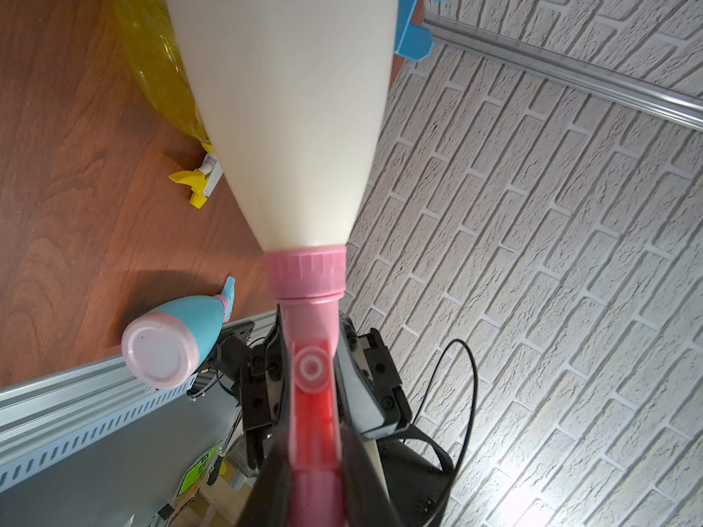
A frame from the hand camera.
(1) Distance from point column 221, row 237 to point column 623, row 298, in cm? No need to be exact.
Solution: 79cm
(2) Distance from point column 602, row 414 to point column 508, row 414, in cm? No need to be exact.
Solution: 17cm
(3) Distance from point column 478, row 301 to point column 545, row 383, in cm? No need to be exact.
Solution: 21cm
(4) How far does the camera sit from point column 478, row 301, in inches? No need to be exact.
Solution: 29in
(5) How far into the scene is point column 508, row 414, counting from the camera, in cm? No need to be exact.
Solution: 73cm
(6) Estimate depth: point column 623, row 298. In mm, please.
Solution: 681mm
